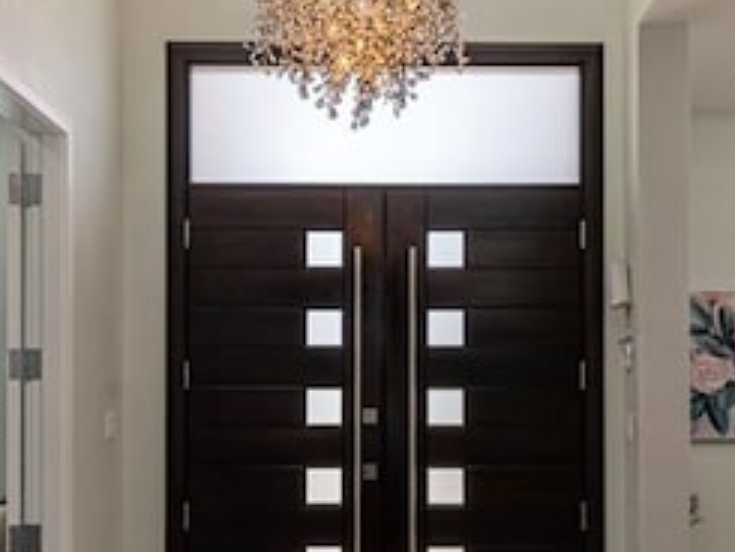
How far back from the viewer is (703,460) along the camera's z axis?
5672mm

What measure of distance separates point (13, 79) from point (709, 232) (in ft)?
12.5

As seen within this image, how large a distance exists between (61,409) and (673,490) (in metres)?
2.51

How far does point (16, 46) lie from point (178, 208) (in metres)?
1.38

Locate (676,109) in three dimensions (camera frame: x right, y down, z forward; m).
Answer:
(1.33, -0.71, 4.59)

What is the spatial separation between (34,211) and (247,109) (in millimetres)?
1327

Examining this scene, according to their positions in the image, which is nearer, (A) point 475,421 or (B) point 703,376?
(A) point 475,421

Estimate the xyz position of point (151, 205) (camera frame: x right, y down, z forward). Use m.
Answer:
(-0.99, -0.31, 4.92)

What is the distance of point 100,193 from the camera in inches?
179

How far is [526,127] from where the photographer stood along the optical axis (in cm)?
496

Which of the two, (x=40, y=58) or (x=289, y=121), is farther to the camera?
(x=289, y=121)

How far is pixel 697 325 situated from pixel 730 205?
0.70 meters

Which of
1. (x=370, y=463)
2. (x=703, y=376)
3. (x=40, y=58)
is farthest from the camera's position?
(x=703, y=376)

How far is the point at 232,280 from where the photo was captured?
4.85m

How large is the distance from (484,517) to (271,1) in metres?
2.41

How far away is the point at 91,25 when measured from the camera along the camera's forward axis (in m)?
4.54

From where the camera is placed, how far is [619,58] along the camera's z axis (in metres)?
4.90

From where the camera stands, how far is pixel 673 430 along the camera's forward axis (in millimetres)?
4389

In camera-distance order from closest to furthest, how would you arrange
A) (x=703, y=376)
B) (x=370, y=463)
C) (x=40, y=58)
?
(x=40, y=58)
(x=370, y=463)
(x=703, y=376)

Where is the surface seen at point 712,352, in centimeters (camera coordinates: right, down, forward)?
(190, 43, 572)

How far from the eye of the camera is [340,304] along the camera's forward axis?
482 centimetres

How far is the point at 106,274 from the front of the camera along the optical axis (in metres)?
4.60

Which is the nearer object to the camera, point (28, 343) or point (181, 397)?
point (28, 343)
